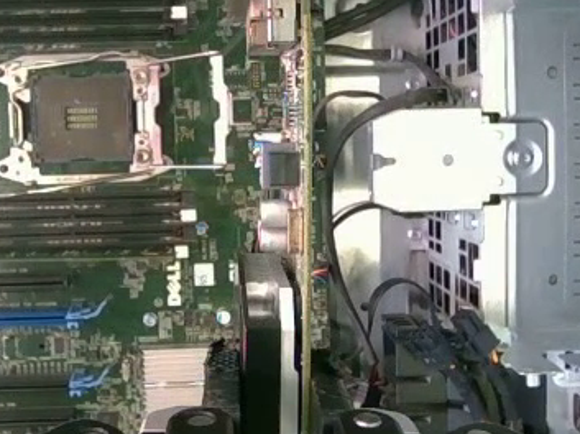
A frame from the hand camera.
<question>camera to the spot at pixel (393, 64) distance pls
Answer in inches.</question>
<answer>16 inches.</answer>
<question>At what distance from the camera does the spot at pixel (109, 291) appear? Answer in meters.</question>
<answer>0.38 meters.</answer>
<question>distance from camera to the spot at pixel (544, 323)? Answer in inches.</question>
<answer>13 inches.</answer>
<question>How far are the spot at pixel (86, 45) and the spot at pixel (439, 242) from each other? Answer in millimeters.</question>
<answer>236 millimeters.</answer>
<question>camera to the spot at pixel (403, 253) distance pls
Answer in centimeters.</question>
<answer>41 centimeters.</answer>
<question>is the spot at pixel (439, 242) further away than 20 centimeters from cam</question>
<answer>Yes.</answer>
